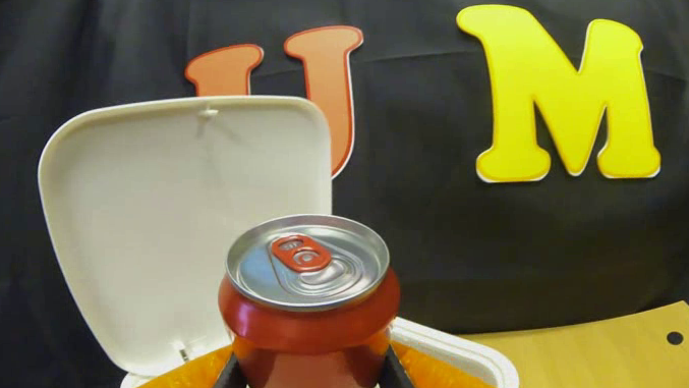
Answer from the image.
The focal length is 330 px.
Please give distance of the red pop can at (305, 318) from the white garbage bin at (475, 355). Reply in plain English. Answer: The direct distance between the red pop can at (305, 318) and the white garbage bin at (475, 355) works out to 149 mm.
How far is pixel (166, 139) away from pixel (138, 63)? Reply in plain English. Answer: As the crow flies, pixel (166, 139) to pixel (138, 63) is 538 mm.
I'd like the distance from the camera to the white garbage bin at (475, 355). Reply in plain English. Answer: The white garbage bin at (475, 355) sits 171 mm from the camera.
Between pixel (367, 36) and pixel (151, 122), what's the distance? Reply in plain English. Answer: A straight line from pixel (367, 36) to pixel (151, 122) would be 402 mm long.
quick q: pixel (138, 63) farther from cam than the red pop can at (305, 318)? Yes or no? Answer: yes
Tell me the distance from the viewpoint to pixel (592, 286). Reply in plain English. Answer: In this image, the depth of pixel (592, 286) is roughly 438 mm.
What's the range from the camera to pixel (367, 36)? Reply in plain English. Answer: The range from the camera to pixel (367, 36) is 439 mm.
